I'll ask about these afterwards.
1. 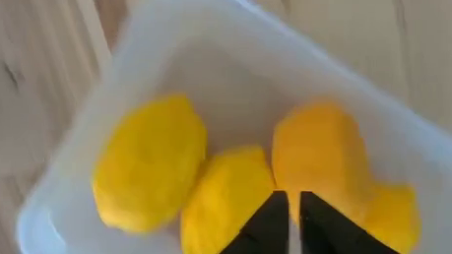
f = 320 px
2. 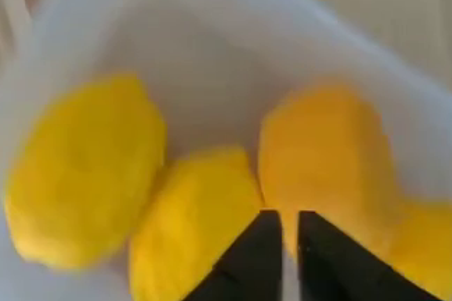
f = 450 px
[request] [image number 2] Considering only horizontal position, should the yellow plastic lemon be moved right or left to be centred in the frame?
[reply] right
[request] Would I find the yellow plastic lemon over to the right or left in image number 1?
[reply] left
